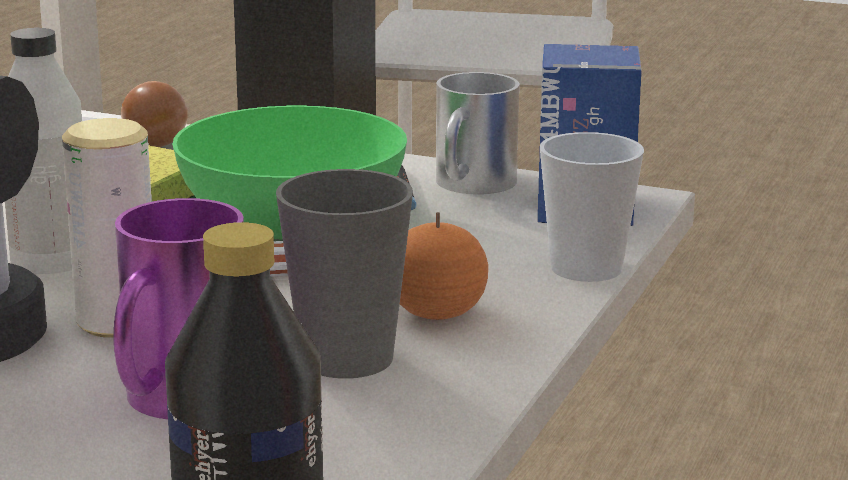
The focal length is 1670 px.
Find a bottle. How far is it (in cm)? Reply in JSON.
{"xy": [243, 372], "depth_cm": 70.3}
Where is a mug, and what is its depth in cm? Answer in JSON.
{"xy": [477, 132], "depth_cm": 131.3}
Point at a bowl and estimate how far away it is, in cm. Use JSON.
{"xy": [280, 153], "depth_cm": 132.8}
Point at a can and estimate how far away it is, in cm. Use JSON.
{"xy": [94, 208], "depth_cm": 103.8}
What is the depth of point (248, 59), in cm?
261.1
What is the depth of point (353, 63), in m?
2.63
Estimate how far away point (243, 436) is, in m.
0.71
